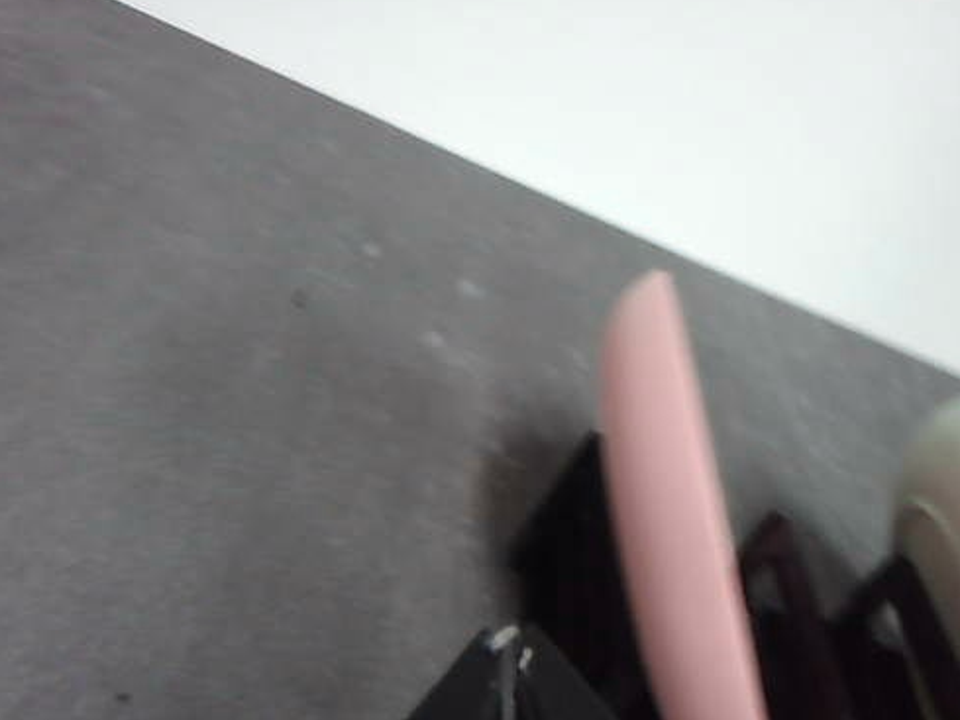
In a straight line, how far is the pink plate near (666, 499) from the fingertips? Answer: The pink plate near (666, 499) sits 12.2 cm from the gripper's fingertips.
